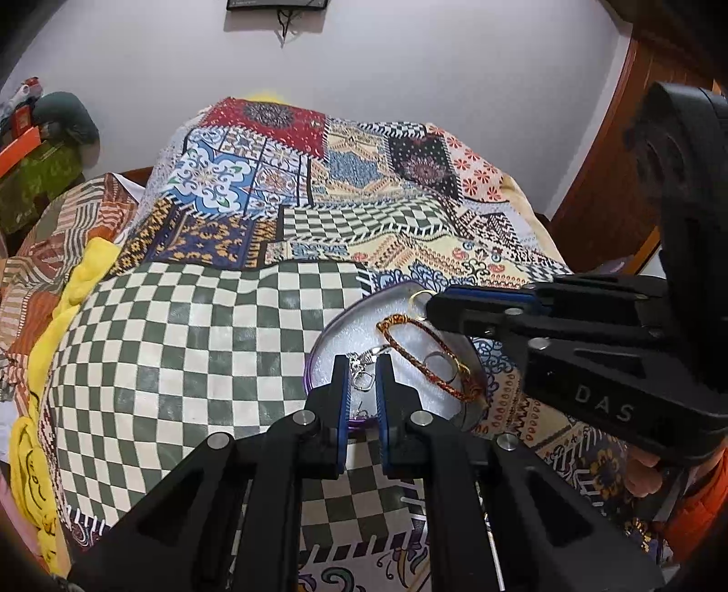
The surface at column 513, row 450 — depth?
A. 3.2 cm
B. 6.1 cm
B. 6.1 cm
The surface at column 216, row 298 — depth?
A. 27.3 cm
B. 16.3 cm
B. 16.3 cm
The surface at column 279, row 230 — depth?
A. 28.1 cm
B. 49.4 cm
A. 28.1 cm
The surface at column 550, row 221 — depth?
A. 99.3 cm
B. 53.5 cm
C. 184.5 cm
C. 184.5 cm
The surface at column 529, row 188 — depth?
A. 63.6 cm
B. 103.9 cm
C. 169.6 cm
C. 169.6 cm
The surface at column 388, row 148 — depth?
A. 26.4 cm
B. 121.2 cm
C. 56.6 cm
C. 56.6 cm
